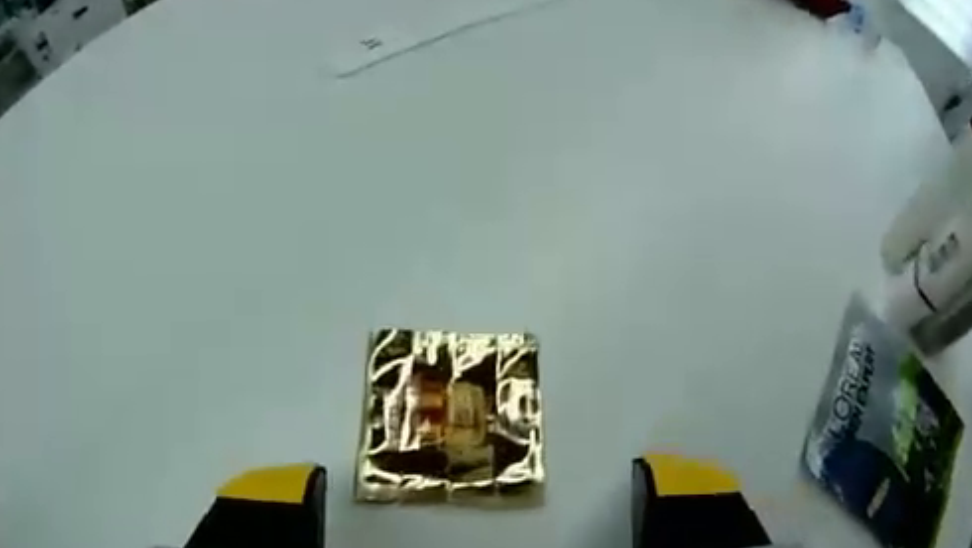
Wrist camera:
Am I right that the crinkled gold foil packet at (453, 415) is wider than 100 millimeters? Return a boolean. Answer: False
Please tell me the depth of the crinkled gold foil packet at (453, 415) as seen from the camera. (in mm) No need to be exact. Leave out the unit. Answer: 140
